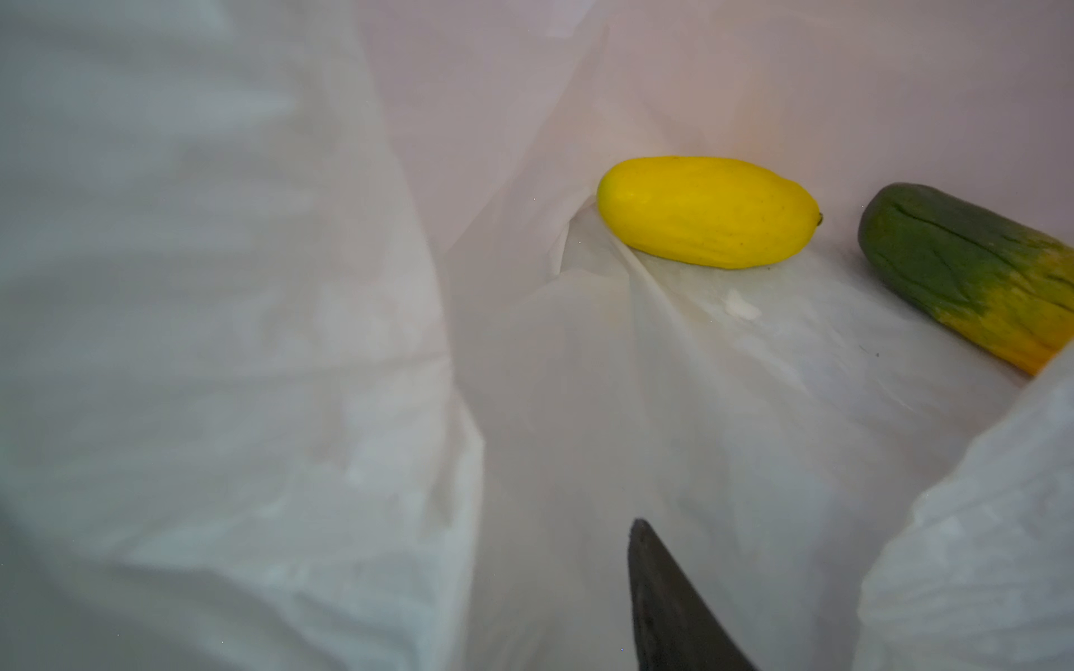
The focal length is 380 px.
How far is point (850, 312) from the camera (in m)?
0.206
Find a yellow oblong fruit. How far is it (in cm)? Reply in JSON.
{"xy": [706, 211], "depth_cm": 18.9}
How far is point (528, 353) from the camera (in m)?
0.196
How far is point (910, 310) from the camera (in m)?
0.206
